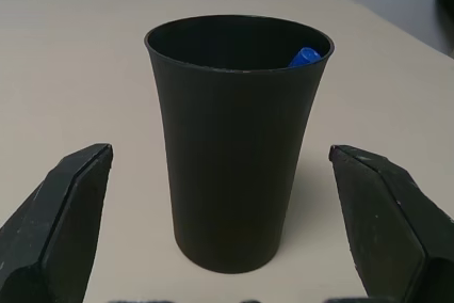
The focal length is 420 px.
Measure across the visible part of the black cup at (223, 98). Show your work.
True span ≈ 13.4 cm
Edges: (181, 251), (247, 15)
Apparent span = √((247 − 181)² + (251 − 15)²) = 245 px
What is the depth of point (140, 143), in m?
0.341
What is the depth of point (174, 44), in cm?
22.0
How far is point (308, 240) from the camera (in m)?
0.243
